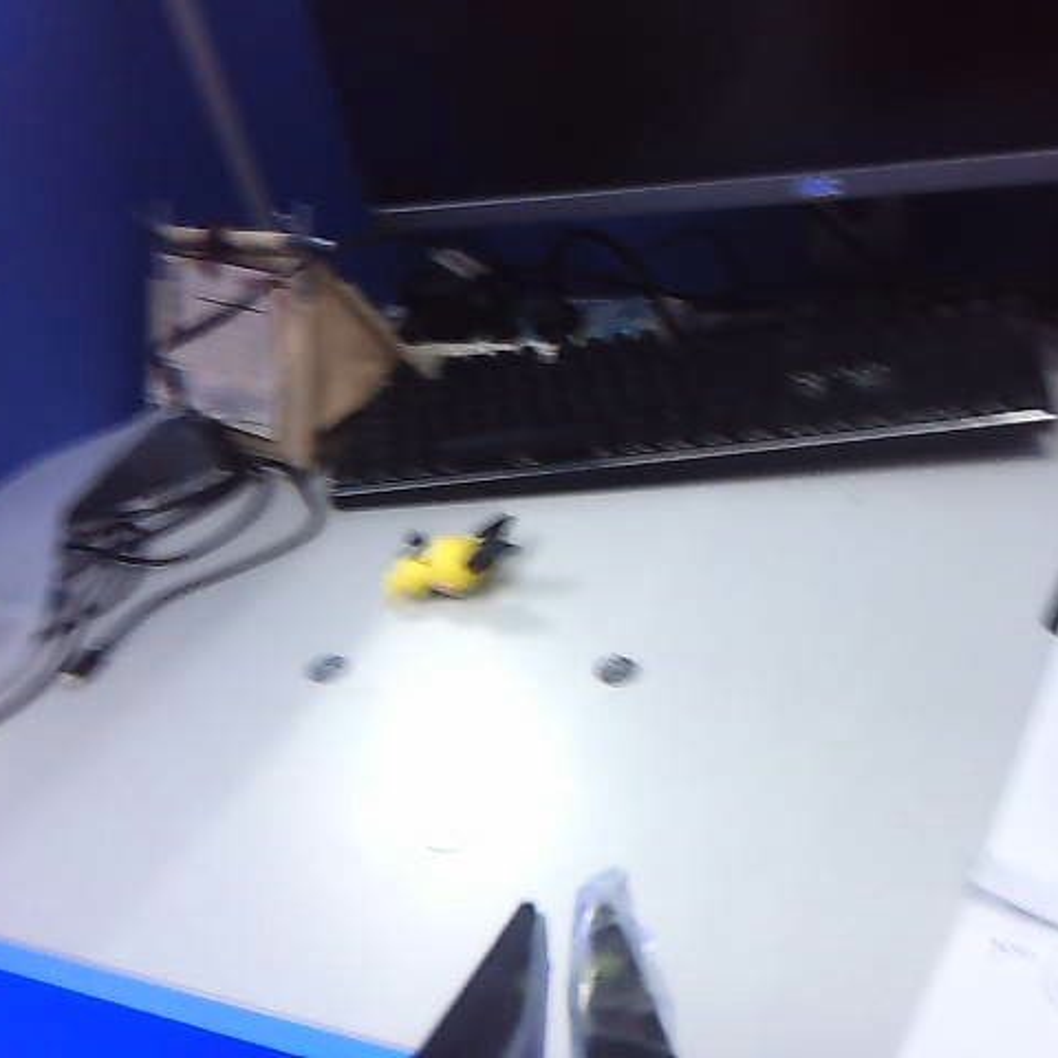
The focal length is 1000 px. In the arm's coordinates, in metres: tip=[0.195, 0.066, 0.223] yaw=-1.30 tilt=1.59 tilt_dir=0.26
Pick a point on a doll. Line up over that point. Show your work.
Doll: at (450, 565)
Where the gripper would land: below the image
Gap right in the image ≈ -0.139 m
Gap up in the image ≈ 0.370 m
Image right, in the arm's axes = (cos(yaw), sin(yaw)) = (cos(-1.30), sin(-1.30)) = (0.267, -0.964)
Image up, in the arm's axes = (-sin(yaw), cos(yaw)) = (0.964, 0.267)
Move = gap right × image right + gap up × image up = -0.139 × (0.267, -0.964) + 0.370 × (0.964, 0.267) = (0.320, 0.233) m
New position = tip + move = (0.195, 0.066) + (0.320, 0.233) = (0.515, 0.299) m
Distance to move = √(0.320² + 0.233²) = 0.396 m
Lined up before the move (within 0.02 m)? 0.396 ≥ 0.02, so no
